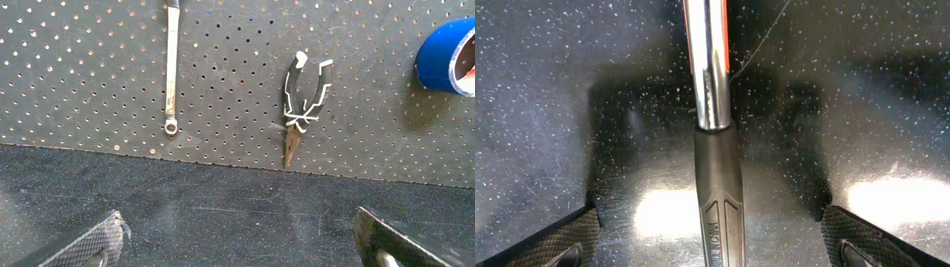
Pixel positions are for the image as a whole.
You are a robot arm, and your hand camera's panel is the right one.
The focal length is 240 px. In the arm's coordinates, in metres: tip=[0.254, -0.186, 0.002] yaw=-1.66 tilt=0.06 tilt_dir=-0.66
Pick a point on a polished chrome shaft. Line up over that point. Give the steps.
Polished chrome shaft: pixel (709, 68)
Where the gripper would land: (711, 210)
Error right in the picture: about -0.001 m
Error up in the picture: about 0.058 m
Picture right, in the arm's axes = (cos(yaw), sin(yaw)) = (cos(-1.66), sin(-1.66)) = (-0.089, -0.996)
Picture up, in the arm's axes = (-sin(yaw), cos(yaw)) = (0.996, -0.089)
Move = error right * picture right + error up * picture up = -0.001 * (-0.089, -0.996) + 0.058 * (0.996, -0.089) = (0.058, -0.004) m
Goal = tip + move = (0.254, -0.186) + (0.058, -0.004) = (0.312, -0.190) m
Distance to move = sqrt(0.058^2 + (-0.004)^2) = 0.058 m
Lined up already (within 0.02 m)? 0.058 >= 0.02, so no
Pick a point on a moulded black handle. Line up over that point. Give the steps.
Moulded black handle: pixel (719, 193)
Where the gripper would land: (711, 210)
Error right in the picture: about 0.002 m
Error up in the picture: about 0.019 m
Picture right, in the arm's axes = (cos(yaw), sin(yaw)) = (cos(-1.66), sin(-1.66)) = (-0.089, -0.996)
Picture up, in the arm's axes = (-sin(yaw), cos(yaw)) = (0.996, -0.089)
Move = error right * picture right + error up * picture up = 0.002 * (-0.089, -0.996) + 0.019 * (0.996, -0.089) = (0.019, -0.004) m
Goal = tip + move = (0.254, -0.186) + (0.019, -0.004) = (0.273, -0.190) m
Distance to move = sqrt(0.019^2 + (-0.004)^2) = 0.019 m
Lined up already (within 0.02 m)? 0.019 < 0.02, so yes
